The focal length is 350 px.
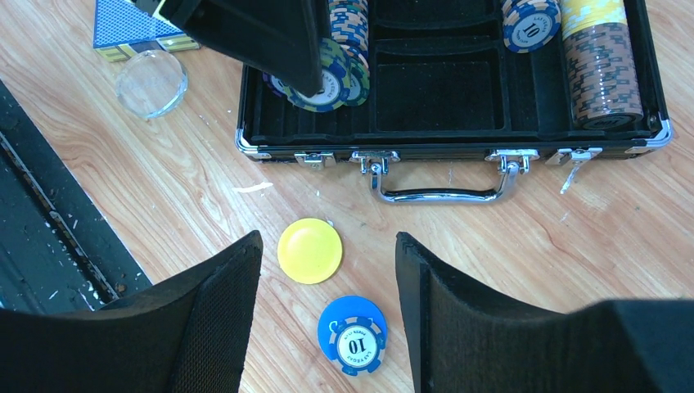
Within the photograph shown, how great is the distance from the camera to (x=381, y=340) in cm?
24.7

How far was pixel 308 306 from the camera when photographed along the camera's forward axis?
0.265 m

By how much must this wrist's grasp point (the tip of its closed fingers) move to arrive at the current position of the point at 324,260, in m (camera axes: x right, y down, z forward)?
(-0.009, 0.031, 0.117)

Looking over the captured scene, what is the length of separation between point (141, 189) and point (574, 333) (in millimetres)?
326

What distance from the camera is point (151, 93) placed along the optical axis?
0.311 meters

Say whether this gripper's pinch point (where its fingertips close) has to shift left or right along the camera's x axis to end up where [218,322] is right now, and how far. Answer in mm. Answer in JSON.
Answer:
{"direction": "left", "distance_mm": 28}

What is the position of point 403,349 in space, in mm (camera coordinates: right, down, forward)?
(43, 112, 253)

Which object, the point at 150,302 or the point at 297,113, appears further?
the point at 297,113

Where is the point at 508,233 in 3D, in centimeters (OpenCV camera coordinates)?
(12.4, 3.0, 26.4)

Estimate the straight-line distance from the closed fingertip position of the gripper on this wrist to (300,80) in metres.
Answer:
0.094

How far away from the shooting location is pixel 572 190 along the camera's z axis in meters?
0.266

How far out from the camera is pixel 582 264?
254 mm

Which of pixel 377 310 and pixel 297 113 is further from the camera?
pixel 297 113

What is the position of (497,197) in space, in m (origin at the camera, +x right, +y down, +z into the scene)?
(0.113, 0.003, 0.260)

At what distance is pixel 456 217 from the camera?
0.270 m

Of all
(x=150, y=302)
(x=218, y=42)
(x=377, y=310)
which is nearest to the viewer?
(x=150, y=302)

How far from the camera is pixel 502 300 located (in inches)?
3.13

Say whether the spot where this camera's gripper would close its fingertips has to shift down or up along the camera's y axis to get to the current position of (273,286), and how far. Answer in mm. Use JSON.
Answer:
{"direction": "down", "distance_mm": 52}

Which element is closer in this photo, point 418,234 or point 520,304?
point 520,304

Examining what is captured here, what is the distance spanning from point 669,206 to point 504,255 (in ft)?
0.416

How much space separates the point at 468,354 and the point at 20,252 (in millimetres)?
377

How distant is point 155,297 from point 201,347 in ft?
0.054

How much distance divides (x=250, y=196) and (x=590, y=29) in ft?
0.919

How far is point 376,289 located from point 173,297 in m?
0.201

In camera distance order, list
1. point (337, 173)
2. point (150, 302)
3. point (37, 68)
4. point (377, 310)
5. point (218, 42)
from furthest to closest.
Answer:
point (37, 68)
point (337, 173)
point (377, 310)
point (218, 42)
point (150, 302)

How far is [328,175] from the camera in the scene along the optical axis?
28.6 cm

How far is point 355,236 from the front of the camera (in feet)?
0.896
